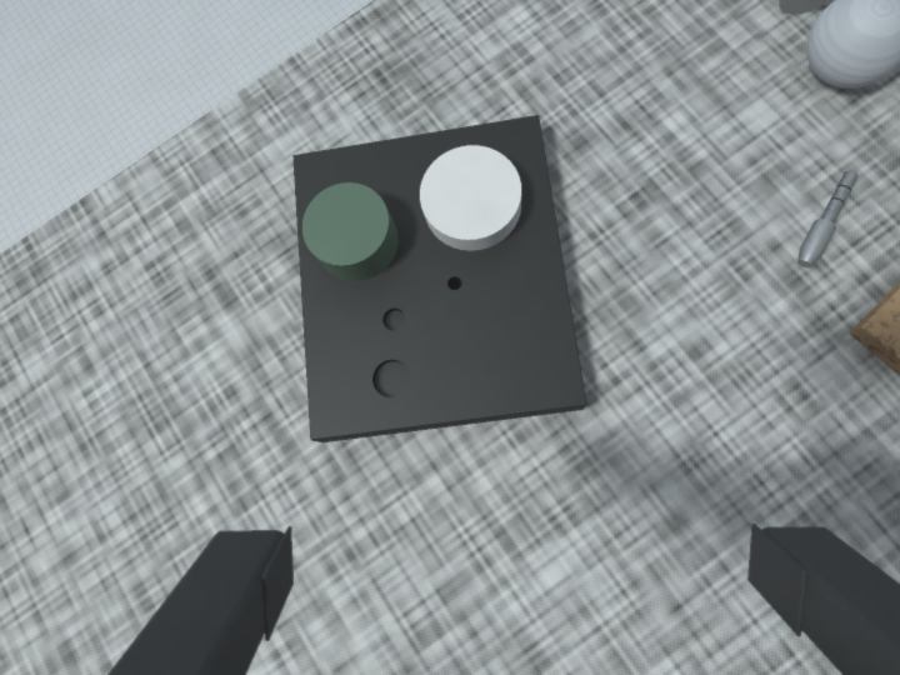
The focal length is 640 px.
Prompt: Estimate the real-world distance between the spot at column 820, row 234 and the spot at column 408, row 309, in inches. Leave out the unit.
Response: 7.6

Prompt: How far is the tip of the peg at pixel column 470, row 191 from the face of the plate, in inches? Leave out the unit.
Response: 0.6

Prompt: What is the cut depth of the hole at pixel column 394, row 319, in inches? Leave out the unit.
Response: 0.2

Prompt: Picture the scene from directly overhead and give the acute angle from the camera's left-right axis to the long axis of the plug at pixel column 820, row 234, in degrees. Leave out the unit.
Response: 59

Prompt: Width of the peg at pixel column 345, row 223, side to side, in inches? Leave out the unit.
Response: 1.6

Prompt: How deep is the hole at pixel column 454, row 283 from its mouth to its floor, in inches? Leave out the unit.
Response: 0.5

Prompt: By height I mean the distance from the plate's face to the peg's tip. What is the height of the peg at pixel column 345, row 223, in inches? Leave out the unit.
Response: 0.9

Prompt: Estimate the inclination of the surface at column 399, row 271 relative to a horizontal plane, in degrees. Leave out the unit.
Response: 0

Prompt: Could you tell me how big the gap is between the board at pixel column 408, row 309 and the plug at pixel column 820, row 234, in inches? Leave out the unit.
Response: 4.3

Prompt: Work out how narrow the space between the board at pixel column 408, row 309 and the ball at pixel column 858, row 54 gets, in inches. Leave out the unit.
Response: 5.2

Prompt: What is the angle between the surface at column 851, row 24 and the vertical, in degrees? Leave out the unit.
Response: 54

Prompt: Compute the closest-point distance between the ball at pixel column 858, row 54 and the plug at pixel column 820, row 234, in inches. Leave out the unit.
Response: 1.6

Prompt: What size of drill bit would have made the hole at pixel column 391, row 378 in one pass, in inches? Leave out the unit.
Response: 0.7

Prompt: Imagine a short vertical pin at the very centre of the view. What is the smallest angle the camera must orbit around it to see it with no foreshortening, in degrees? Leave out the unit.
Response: 76

